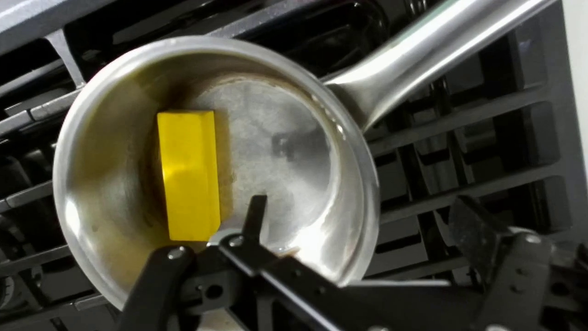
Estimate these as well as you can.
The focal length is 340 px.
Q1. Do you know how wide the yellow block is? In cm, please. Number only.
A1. 3.4

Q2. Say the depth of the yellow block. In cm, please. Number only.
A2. 20.7

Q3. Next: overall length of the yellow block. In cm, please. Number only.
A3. 8.3

